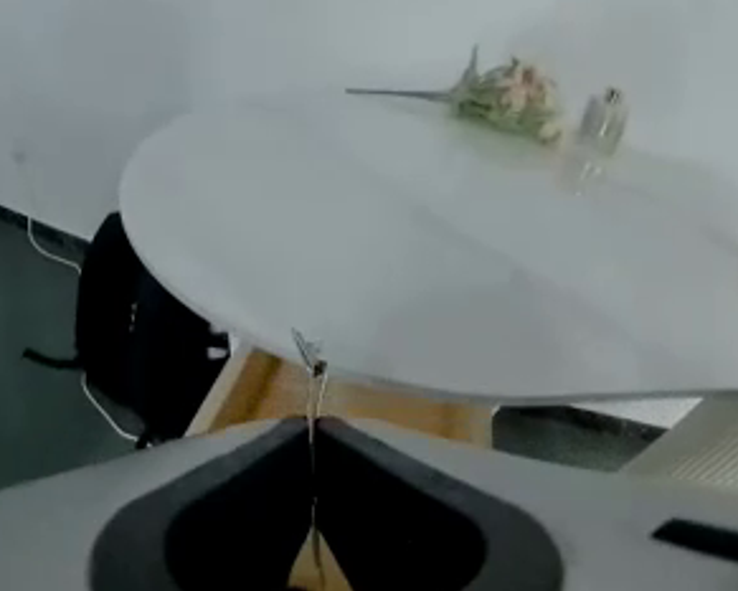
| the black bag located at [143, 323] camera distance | 28.1 inches |
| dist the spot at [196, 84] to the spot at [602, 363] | 33.4 inches |
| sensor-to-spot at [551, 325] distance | 8.8 inches |
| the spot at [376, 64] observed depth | 23.7 inches |
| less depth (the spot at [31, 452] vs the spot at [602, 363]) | the spot at [602, 363] |
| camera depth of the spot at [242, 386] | 13.2 inches |
